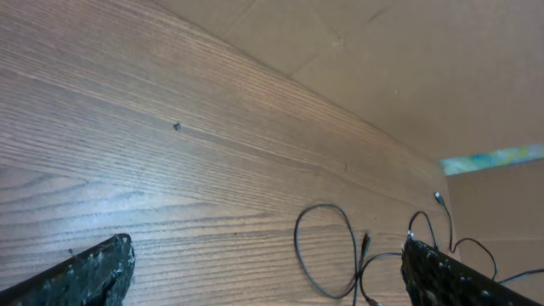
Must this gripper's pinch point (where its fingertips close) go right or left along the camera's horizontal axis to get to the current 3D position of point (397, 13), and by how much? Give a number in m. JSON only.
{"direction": "right", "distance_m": 0.176}

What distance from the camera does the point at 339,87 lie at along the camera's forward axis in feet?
1.80

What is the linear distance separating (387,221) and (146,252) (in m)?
0.52

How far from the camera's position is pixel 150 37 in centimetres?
36.1

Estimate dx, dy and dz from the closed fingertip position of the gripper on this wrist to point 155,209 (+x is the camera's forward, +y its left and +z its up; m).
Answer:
(0.218, 0.132, -0.030)

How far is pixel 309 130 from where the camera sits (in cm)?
52.6

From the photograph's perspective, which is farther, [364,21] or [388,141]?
[388,141]

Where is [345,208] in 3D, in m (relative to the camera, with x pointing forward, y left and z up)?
(0.537, -0.141, -0.107)

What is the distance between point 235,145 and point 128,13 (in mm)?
220

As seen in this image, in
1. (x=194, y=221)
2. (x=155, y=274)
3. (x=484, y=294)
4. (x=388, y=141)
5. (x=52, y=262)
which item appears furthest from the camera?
(x=388, y=141)

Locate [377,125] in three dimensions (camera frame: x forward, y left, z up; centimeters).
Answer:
(68.9, -26.2, 7.0)

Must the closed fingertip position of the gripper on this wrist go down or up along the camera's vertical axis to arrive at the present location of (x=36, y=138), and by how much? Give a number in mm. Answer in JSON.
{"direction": "up", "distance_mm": 48}

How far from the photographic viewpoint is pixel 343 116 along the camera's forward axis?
614 mm

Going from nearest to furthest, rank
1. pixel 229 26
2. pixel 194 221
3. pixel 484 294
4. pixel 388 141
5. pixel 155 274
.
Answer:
pixel 484 294 → pixel 155 274 → pixel 194 221 → pixel 229 26 → pixel 388 141

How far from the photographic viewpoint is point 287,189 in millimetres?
451

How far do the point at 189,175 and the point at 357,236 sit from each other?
0.36 m

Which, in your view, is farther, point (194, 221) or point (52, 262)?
point (194, 221)

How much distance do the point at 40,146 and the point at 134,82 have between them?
121 millimetres

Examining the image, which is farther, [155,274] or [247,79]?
[247,79]

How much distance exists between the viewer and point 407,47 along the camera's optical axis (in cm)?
44.4

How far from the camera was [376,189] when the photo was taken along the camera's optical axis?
626 mm

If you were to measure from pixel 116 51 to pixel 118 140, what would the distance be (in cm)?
11.2

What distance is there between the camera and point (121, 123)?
12.27 inches

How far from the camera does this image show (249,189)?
403 mm

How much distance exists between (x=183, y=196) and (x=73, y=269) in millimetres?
277

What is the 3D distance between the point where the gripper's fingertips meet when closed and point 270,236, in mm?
323

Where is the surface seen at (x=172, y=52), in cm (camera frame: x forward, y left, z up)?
(37.7, 13.8, 13.9)
